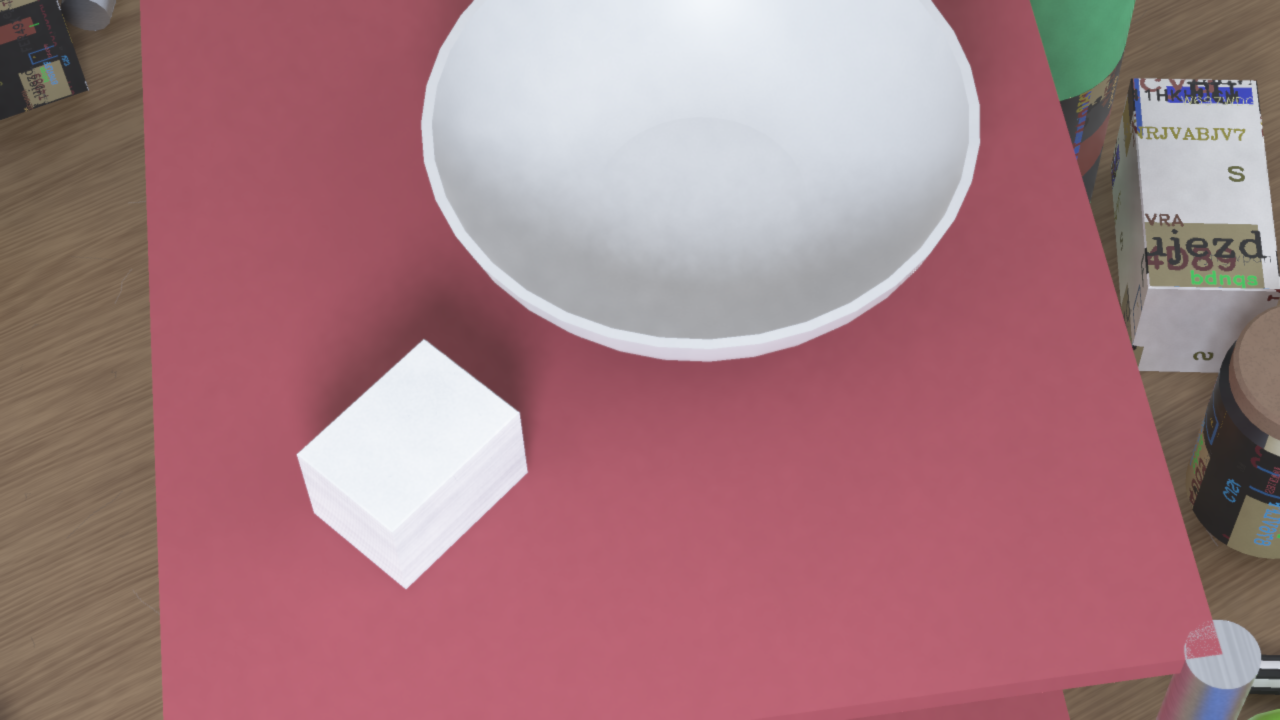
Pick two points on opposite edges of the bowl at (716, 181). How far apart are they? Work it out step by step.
Actual span ≈ 15.1 cm
Edge pixels: (430, 181), (971, 181)
Span in pixels = 971 - 430 = 541 px
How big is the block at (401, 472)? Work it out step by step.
Actual span ≈ 5.9 cm
Edge pixels: (339, 533), (489, 389)
Span in pixels = √((489 - 339)² + (533 - 389)²) = 208 px
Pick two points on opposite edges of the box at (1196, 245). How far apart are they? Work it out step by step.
Actual span ≈ 14.3 cm
Edge pixels: (1184, 79), (1206, 371)
Span in pixels = √((1206 - 1184)² + (371 - 79)²) = 293 px
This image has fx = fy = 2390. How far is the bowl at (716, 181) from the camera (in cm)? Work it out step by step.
Depth = focal length × actual span / span in pixels = 2390 × 15.1 / 541 = 66.7 cm
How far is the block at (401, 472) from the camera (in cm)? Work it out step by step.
Depth = focal length × actual span / span in pixels = 2390 × 5.9 / 208 = 67.8 cm
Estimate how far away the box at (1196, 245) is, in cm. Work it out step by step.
Depth = focal length × actual span / span in pixels = 2390 × 14.3 / 293 = 116.6 cm
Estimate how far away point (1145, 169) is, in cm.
113.5
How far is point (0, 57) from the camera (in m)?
1.225
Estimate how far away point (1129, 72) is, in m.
1.259
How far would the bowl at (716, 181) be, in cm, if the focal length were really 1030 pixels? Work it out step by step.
Depth = focal length × actual span / span in pixels = 1030 × 15.1 / 541 = 28.7 cm
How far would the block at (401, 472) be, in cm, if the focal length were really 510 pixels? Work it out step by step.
Depth = focal length × actual span / span in pixels = 510 × 5.9 / 208 = 14.5 cm
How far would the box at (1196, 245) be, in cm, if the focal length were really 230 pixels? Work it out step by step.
Depth = focal length × actual span / span in pixels = 230 × 14.3 / 293 = 11.2 cm
